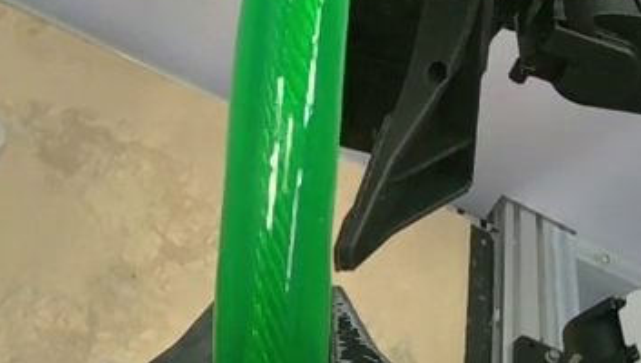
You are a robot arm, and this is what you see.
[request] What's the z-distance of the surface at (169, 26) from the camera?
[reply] 843 millimetres.
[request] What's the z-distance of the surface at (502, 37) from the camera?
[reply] 787 millimetres.
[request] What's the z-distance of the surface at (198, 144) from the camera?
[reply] 772 millimetres.
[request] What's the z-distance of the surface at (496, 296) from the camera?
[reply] 797 millimetres.
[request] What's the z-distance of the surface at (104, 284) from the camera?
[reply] 617 millimetres.
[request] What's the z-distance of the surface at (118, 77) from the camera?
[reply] 790 millimetres.
